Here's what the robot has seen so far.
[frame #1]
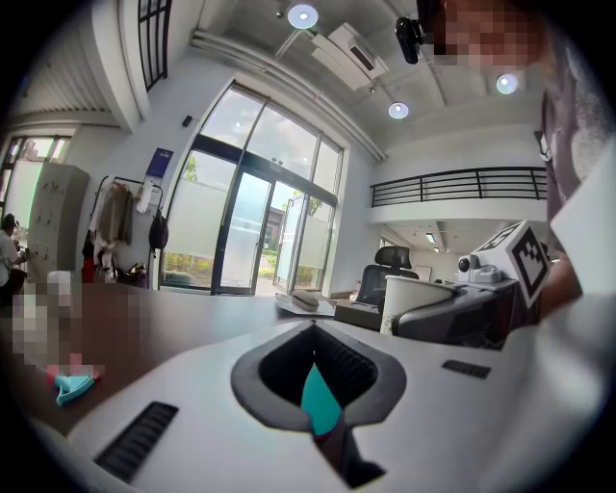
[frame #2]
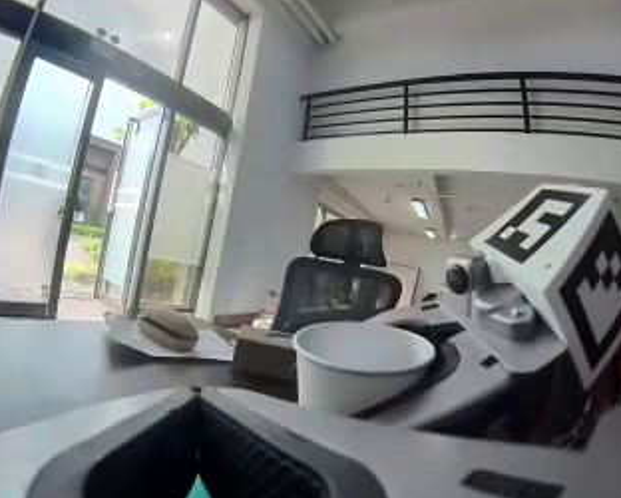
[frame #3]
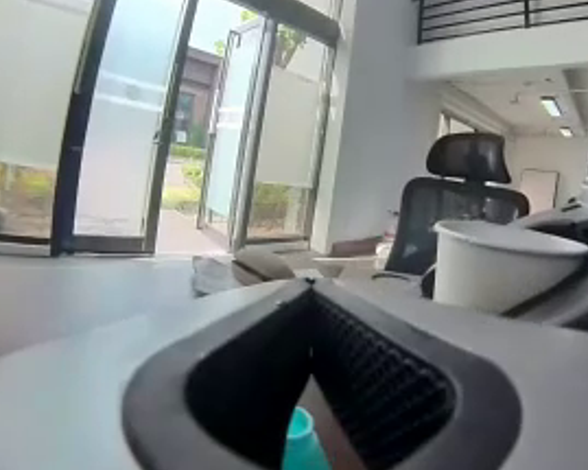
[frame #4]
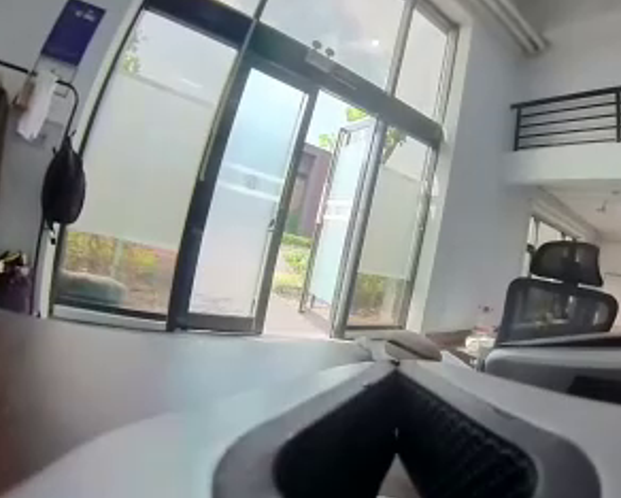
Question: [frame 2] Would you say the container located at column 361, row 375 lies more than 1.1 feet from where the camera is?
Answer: Nope.

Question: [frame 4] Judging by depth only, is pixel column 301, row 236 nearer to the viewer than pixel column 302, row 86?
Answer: Nope.

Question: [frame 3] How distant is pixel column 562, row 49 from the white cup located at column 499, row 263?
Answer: ~13 feet

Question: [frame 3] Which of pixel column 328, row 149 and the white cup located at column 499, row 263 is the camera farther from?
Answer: Pixel column 328, row 149 is more distant.

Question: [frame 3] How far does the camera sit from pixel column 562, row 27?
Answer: Pixel column 562, row 27 sits about 8 feet away.

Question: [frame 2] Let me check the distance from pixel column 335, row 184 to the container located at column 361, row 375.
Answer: It's about 18 feet.

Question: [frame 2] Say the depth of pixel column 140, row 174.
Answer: Pixel column 140, row 174 sits about 9 feet away.

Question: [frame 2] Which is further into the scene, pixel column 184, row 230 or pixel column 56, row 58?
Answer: That would be pixel column 184, row 230.

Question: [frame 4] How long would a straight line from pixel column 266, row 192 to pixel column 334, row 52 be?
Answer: Close to 5 feet.

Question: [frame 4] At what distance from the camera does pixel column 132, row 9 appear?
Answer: 6 feet from the camera.

